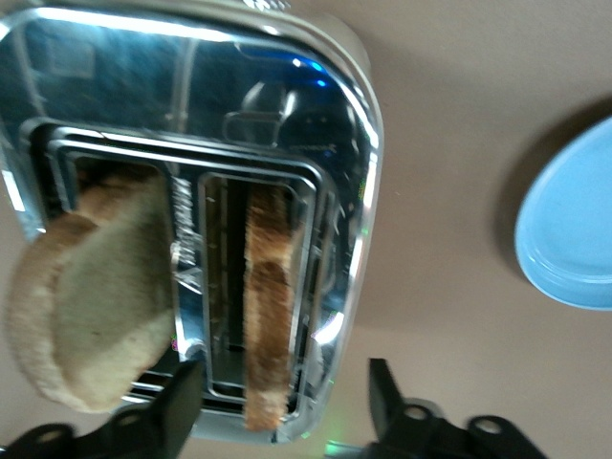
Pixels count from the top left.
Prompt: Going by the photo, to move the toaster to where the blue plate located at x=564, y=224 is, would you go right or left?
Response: Right.

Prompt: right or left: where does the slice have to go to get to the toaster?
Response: Right.

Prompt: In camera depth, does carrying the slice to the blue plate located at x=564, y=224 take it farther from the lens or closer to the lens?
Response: Farther.

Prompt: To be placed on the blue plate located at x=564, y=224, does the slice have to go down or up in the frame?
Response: Up.

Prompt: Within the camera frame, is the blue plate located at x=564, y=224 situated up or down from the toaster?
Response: Down.

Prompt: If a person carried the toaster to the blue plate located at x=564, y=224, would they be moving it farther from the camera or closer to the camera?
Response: Farther.

